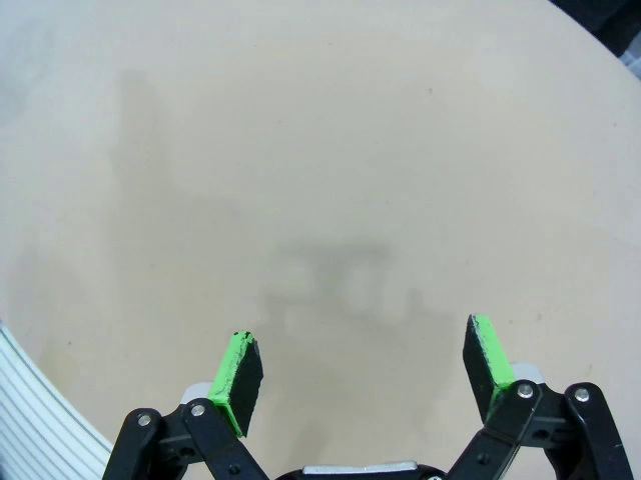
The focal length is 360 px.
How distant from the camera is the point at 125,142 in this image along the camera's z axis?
25.4 cm

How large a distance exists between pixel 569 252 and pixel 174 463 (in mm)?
324

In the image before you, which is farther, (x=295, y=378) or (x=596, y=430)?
(x=295, y=378)

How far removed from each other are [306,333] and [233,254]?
0.250 ft

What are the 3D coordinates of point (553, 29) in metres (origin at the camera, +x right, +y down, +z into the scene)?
(0.253, -0.237, 0.287)

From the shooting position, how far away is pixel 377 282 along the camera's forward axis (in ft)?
0.845

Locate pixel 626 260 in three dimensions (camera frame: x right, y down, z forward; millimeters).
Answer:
(307, 14, 273)

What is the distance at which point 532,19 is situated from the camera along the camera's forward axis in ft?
0.939

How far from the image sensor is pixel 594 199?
27.4 centimetres

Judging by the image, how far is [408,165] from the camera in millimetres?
266

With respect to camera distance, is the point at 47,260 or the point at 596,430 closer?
the point at 596,430

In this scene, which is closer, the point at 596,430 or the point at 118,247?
the point at 596,430

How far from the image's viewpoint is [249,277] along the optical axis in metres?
0.252

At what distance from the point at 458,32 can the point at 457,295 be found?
237 mm

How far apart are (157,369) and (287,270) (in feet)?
0.410

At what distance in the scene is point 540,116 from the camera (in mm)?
275

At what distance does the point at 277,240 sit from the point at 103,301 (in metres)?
0.146

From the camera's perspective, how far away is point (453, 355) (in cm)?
25.6

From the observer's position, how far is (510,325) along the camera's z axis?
260 millimetres

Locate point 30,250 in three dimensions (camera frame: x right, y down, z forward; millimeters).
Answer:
(-250, 3, 242)

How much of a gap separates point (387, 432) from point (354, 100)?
0.258 metres
